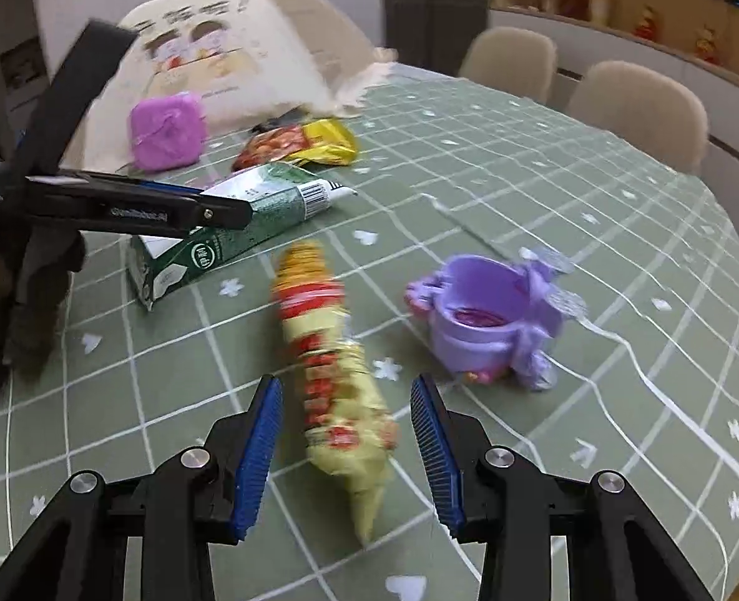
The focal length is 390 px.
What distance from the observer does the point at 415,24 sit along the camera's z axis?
5.179ft

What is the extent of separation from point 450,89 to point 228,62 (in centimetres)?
39.8

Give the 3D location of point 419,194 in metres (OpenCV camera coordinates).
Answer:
(0.042, -0.089, 0.315)

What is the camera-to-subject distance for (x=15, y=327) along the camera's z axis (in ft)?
0.47

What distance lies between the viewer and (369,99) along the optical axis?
1.815ft

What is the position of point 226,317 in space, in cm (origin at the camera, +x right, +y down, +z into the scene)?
(-8.3, 1.0, 21.5)

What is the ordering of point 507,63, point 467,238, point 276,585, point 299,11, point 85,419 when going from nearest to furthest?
point 276,585
point 85,419
point 467,238
point 299,11
point 507,63

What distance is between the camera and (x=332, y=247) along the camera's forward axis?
262 mm

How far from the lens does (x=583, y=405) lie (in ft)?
0.55

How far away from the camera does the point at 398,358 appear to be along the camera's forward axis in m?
0.20

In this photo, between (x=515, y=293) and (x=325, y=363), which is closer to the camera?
(x=325, y=363)

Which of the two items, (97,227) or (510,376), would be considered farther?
(510,376)

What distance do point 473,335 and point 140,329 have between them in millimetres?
189

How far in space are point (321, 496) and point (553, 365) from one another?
131 millimetres

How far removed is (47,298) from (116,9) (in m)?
1.94

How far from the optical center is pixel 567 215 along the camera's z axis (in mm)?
299

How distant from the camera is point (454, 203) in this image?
12.04 inches
